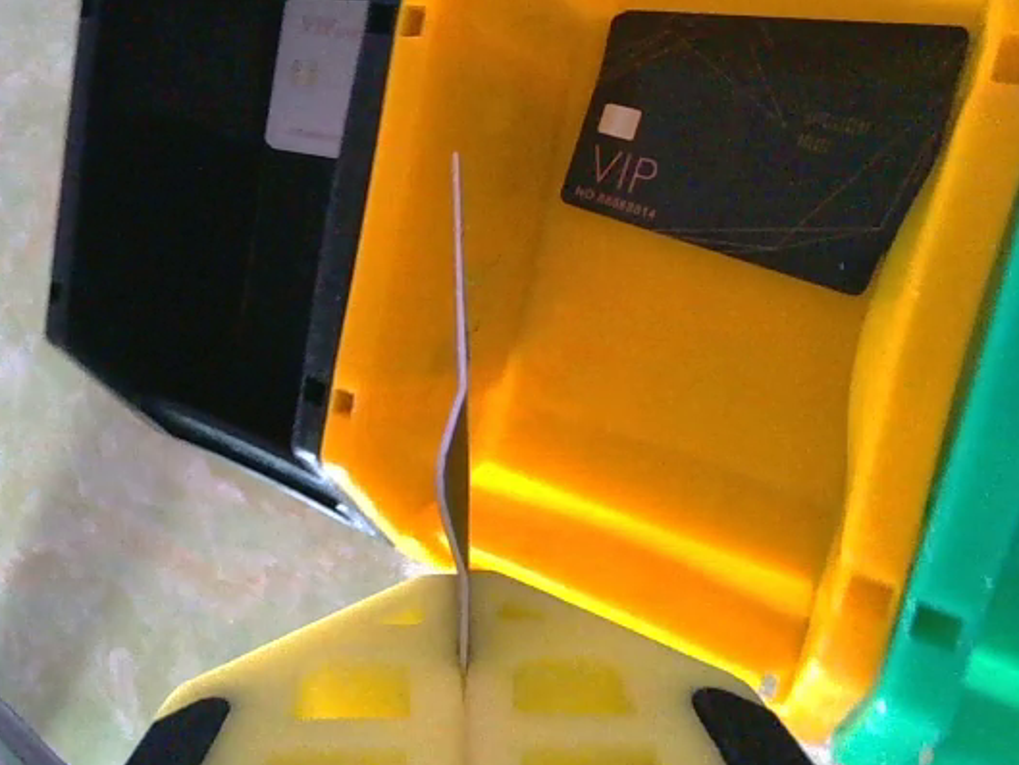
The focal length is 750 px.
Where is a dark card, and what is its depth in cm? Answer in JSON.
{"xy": [769, 145], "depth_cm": 19.4}
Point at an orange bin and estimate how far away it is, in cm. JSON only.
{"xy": [653, 430], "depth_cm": 21.6}
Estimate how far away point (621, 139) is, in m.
0.214
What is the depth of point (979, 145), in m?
0.116
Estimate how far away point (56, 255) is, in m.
0.239
